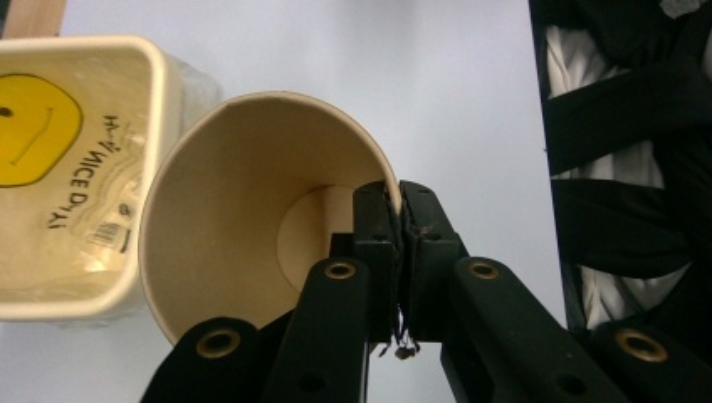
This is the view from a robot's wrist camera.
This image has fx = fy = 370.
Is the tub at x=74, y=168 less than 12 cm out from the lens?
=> No
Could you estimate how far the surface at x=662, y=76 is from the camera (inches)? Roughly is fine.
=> Roughly 11 in
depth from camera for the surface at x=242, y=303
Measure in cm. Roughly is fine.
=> Roughly 14 cm
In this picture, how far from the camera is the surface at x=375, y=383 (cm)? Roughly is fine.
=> Roughly 29 cm
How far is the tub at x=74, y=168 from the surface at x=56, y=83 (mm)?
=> Roughly 77 mm
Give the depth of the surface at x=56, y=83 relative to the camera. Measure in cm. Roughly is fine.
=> Roughly 25 cm
